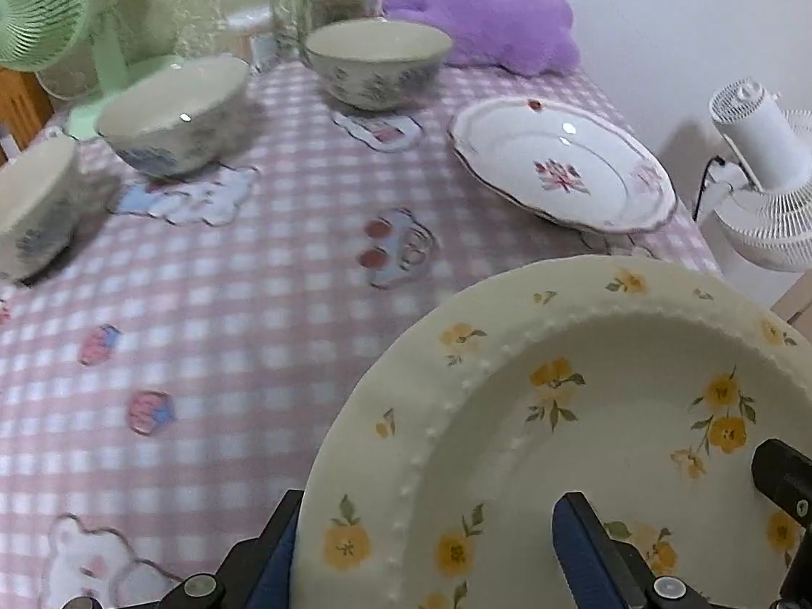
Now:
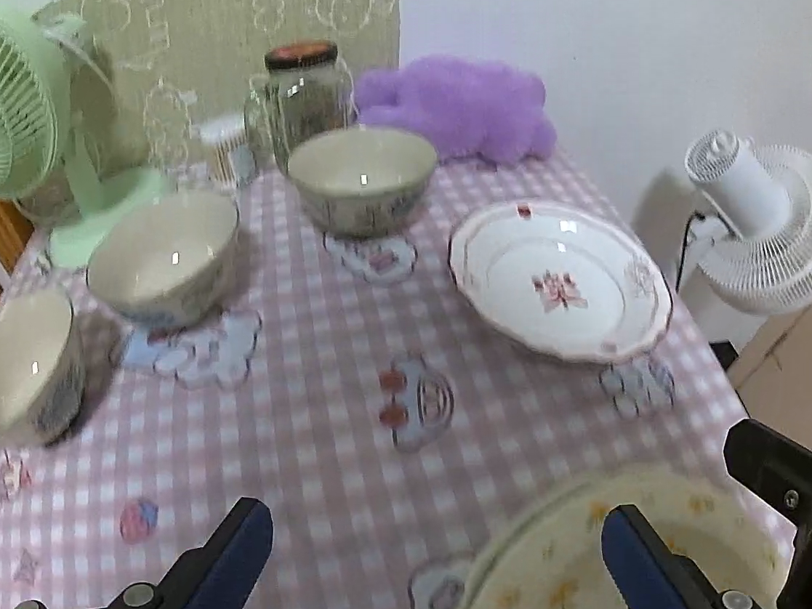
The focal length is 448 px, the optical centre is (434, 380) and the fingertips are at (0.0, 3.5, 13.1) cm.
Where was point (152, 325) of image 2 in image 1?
[151, 171]
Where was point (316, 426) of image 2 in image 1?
[293, 263]
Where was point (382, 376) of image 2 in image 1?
[368, 224]
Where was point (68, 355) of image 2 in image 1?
[64, 187]
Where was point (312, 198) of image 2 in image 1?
[324, 66]
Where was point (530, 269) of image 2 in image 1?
[534, 155]
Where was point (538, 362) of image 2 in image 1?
[530, 229]
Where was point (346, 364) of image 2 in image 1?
[334, 214]
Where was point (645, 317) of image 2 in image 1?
[647, 208]
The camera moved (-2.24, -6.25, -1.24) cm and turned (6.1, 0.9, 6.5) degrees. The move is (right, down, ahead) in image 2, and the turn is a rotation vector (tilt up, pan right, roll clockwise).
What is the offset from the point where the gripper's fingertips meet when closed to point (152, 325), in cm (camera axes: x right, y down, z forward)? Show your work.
In image 1: (151, 171)
Lens distortion: too large to triangulate
Estimated depth: about 26.5 cm
Right of the camera: about -19.6 cm
Down from the camera: about -3.9 cm
From the fingertips = (right, down, depth) - fingertips = (-19.6, -3.9, 26.5) - (0.0, 3.5, 13.1) = (-19.6, -7.4, 13.4) cm
Between the fingers? no
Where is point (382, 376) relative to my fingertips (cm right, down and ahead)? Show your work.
In image 1: (368, 224)
Lens distortion: too large to triangulate
Estimated depth: about 29.4 cm
Right of the camera = (x - centre x) * depth / focal length = (382 - 434) * 29.4 / 448 = -3.4 cm
Down from the camera = (y - centre y) * depth / focal length = (376 - 380) * 29.4 / 448 = -0.3 cm
From the fingertips = (right, down, depth) - fingertips = (-3.4, -0.3, 29.4) - (0.0, 3.5, 13.1) = (-3.4, -3.8, 16.3) cm
Between the fingers? no
